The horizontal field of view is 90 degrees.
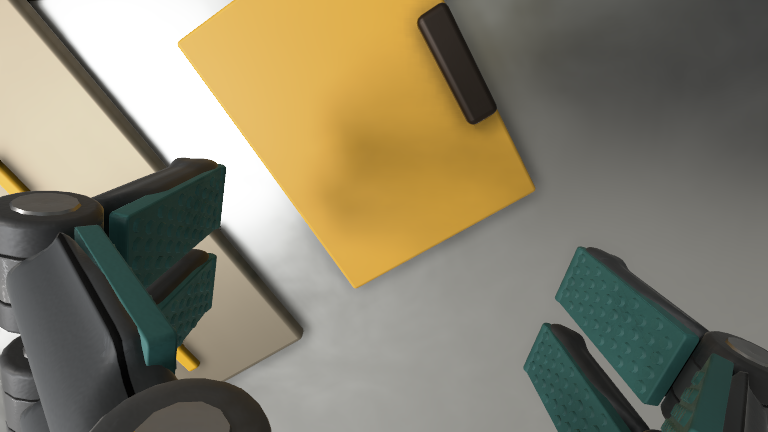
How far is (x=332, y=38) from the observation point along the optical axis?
0.161m

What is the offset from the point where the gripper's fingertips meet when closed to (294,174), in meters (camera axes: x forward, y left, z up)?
(0.053, 0.044, 0.040)

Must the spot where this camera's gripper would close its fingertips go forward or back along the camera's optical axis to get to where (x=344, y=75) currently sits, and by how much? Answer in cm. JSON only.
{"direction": "forward", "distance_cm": 3.9}

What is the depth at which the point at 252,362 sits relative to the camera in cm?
23.5

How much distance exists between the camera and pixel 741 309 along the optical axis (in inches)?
9.38

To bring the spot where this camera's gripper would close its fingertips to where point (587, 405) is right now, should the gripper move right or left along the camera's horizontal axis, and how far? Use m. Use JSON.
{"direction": "right", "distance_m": 0.054}

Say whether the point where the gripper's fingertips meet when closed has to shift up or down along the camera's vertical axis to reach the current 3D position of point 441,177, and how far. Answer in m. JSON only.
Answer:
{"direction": "up", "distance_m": 0.038}

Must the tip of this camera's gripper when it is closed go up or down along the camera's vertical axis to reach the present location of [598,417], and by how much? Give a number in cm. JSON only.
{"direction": "down", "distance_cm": 3.2}

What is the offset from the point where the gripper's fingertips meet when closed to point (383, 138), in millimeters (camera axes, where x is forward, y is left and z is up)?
(48, 2, 55)

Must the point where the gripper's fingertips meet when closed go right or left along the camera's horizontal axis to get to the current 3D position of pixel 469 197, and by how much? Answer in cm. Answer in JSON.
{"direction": "right", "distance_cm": 3.9}

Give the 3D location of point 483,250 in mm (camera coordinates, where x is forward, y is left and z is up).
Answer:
(222, -57, -20)

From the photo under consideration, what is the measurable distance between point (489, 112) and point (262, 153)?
0.339 feet

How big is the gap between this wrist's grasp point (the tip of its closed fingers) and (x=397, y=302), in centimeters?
11.1

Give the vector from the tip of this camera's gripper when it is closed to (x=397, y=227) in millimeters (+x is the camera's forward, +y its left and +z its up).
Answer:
(63, -5, 14)

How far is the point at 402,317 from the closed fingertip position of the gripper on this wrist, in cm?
11.8

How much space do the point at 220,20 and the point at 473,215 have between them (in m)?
0.141

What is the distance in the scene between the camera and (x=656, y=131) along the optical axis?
200 millimetres

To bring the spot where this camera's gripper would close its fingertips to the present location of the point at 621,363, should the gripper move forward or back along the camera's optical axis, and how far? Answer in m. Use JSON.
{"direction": "back", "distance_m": 0.031}

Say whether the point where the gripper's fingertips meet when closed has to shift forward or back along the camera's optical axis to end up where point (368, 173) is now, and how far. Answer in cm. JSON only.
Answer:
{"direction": "forward", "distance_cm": 5.4}

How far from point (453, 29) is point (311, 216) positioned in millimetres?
104
